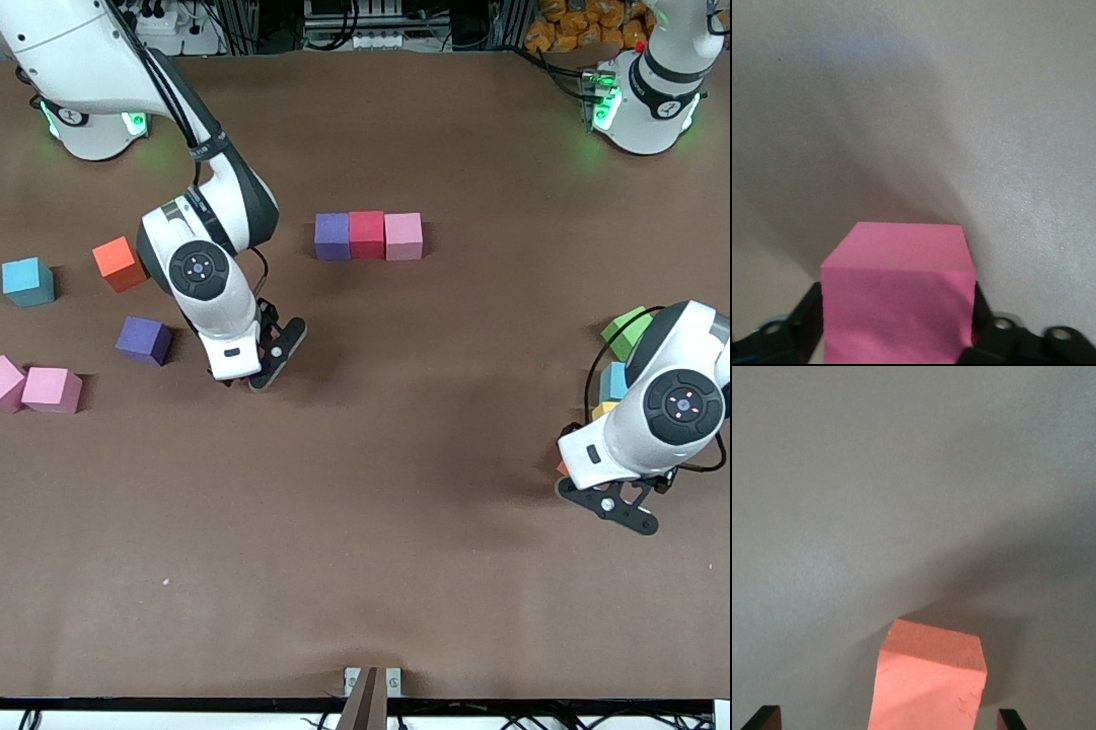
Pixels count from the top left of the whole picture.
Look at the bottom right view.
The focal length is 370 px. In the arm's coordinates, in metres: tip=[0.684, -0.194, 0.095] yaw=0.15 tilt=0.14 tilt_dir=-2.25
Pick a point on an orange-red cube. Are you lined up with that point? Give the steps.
Orange-red cube: pixel (923, 705)
Spot straight below the gripper: (901, 687)
Gap right in the picture ≈ 0.012 m
Gap up in the picture ≈ -0.010 m
Picture right, in the arm's axes = (cos(yaw), sin(yaw)) = (cos(0.15), sin(0.15)) = (0.989, 0.149)
Picture up, in the arm's axes = (-sin(yaw), cos(yaw)) = (-0.149, 0.989)
Move = gap right · picture right + gap up · picture up = 0.012 · (0.989, 0.149) + (-0.010) · (-0.149, 0.989) = (0.013, -0.008) m
Target = tip + move = (0.684, -0.194) + (0.013, -0.008) = (0.697, -0.202) m
Length of the move = √(0.013² + (-0.008)²) = 0.015 m
Lined up (within 0.02 m)? 0.015 < 0.02, so yes
